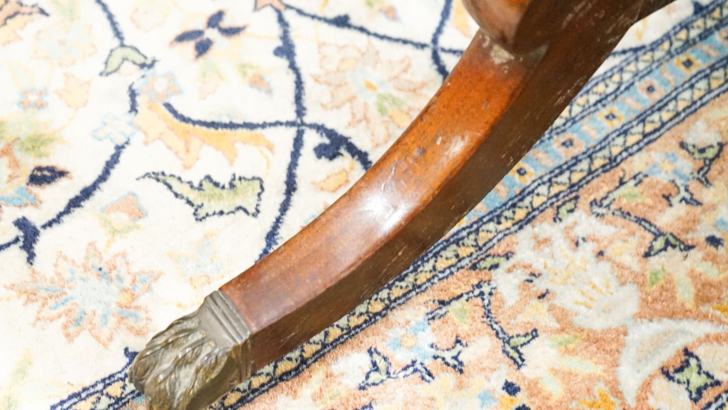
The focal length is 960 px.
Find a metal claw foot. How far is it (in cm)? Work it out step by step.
Pixel: (194, 360)
Edge pixels: (147, 403), (241, 316)
Size in pixels = sqrt((241 - 147)^2 + (403 - 316)^2) = 128 px
True size: about 6.5 cm
Depth = focal length * true size / size in pixels = 960 * 6.5 / 128 = 48.8 cm
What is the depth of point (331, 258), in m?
0.482
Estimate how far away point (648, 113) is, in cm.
62.8
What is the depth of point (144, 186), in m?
0.607
